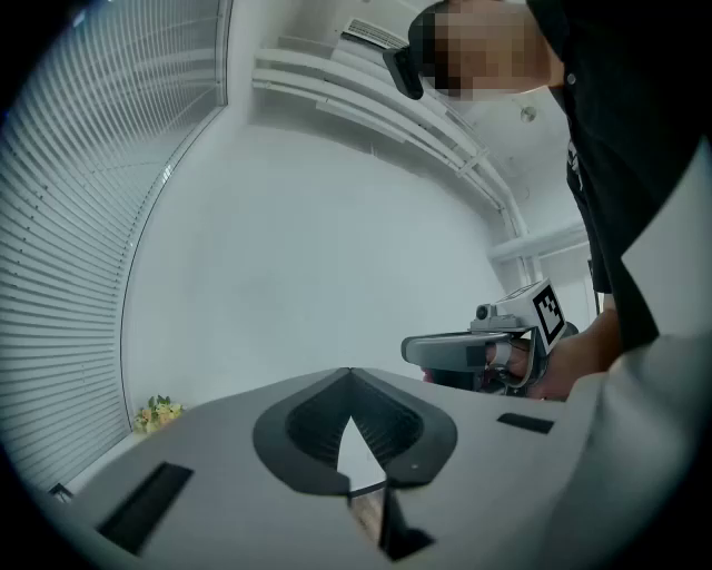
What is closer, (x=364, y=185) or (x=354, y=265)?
(x=354, y=265)

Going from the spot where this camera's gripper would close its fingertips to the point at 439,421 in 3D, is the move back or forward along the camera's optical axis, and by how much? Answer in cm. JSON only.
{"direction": "back", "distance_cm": 6.5}

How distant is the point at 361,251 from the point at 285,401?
1038 millimetres

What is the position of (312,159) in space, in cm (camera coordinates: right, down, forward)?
(-32.2, -93.6, 106.1)

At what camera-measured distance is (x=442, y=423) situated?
0.044 m

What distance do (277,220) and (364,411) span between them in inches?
40.22

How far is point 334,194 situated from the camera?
1072mm

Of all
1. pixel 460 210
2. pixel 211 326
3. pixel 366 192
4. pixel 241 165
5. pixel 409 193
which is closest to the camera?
pixel 211 326

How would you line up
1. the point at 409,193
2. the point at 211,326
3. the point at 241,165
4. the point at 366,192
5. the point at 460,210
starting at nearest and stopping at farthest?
the point at 211,326 → the point at 241,165 → the point at 366,192 → the point at 409,193 → the point at 460,210

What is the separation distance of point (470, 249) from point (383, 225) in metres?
1.139

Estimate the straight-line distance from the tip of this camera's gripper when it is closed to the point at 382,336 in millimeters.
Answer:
941

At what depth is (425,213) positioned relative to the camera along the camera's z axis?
1420 mm

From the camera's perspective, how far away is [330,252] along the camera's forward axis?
0.980 metres

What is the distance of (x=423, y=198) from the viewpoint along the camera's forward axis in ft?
4.794

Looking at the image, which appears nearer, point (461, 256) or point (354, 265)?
point (354, 265)

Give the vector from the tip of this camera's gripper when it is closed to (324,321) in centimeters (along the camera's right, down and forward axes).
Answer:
(-17.5, 14.2, 77.5)

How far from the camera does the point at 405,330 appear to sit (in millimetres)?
1075

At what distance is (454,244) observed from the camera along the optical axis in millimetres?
1502

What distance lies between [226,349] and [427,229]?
165.5cm

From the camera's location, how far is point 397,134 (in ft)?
3.877

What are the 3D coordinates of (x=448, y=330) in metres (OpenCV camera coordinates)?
(0.761, 0.366, 1.239)

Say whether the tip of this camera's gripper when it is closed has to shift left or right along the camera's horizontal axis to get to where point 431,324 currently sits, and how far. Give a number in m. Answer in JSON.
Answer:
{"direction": "right", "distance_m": 0.557}

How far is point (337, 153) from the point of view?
3.833 feet

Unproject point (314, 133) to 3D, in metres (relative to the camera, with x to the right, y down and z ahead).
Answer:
(-0.352, -1.308, 1.128)

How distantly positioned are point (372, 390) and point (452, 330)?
1.451m

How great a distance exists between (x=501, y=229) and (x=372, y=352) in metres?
2.533

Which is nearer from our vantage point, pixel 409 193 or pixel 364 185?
pixel 364 185
